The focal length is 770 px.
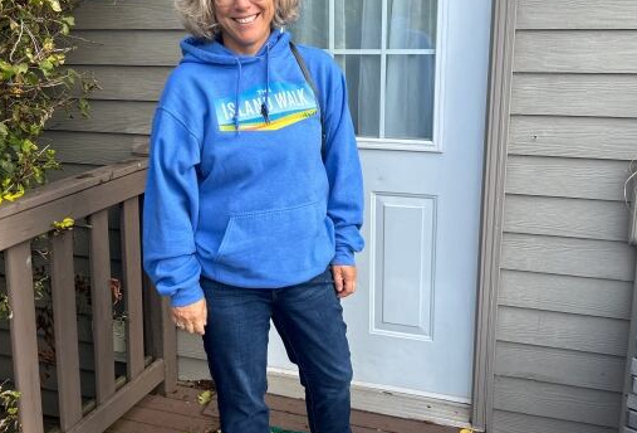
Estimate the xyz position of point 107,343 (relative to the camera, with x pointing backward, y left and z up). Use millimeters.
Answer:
(-2580, 714, -427)

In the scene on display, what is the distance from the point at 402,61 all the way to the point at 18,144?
126 cm

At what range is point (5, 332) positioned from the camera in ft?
10.6

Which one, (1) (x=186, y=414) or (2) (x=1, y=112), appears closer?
(2) (x=1, y=112)

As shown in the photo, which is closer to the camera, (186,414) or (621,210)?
(621,210)

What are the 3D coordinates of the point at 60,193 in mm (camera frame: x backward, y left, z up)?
(-2246, 759, 68)

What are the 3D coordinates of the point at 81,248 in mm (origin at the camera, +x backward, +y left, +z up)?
(-3080, 960, -130)

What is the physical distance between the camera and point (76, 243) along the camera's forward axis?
10.1 feet

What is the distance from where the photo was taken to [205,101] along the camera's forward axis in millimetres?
1827

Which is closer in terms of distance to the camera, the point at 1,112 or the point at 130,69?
the point at 1,112

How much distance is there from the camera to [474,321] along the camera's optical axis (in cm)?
264

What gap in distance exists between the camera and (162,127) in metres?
1.80

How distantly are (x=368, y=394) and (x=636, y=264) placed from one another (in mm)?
1040

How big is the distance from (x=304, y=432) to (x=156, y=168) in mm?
1248

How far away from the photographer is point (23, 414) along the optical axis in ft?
7.23

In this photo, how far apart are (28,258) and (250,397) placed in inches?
29.7

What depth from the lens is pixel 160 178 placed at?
1798 millimetres

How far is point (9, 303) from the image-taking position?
213cm

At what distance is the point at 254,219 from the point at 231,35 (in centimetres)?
45

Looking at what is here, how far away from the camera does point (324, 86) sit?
6.61 feet

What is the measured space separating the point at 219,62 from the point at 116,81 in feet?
3.75
